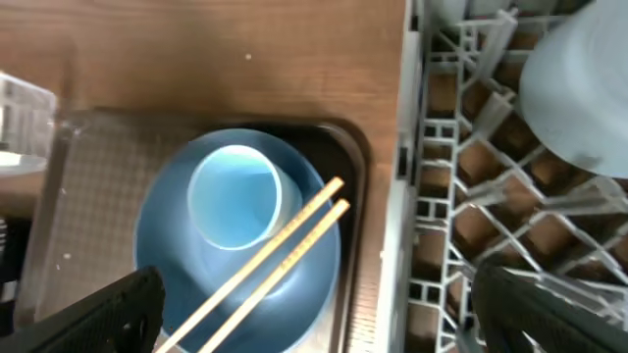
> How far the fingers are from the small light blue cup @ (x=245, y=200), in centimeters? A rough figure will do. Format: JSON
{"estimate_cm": 22}
